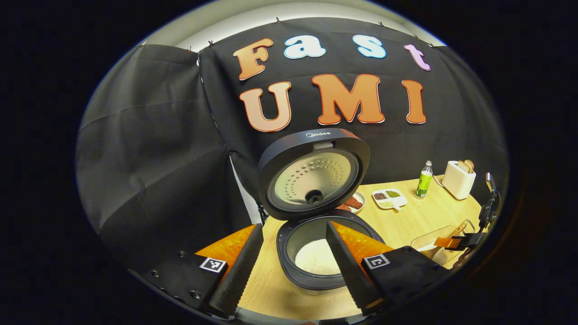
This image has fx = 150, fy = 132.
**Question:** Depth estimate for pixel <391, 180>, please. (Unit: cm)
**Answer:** Its depth is about 72.2 cm.

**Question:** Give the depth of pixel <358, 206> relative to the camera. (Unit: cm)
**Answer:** I'd estimate 56.3 cm.

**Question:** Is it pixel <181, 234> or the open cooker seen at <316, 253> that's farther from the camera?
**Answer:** I'd go with pixel <181, 234>.

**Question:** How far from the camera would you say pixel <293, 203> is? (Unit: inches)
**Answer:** The depth is 13.3 in.

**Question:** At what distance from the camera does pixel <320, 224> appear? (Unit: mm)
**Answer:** The depth is 360 mm.

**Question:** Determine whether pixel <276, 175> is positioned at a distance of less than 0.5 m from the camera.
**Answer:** yes

